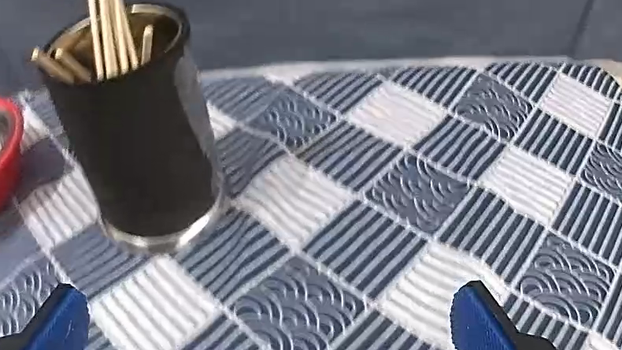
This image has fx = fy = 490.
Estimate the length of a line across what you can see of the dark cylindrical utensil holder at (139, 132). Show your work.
Actual size: about 9.8 cm
Edges: (76, 158), (205, 105)
Size in pixels = sqrt((205 - 76)^2 + (158 - 105)^2) = 139 px
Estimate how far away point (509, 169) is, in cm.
39.5
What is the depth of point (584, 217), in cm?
34.7
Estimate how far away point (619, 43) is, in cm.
46.7
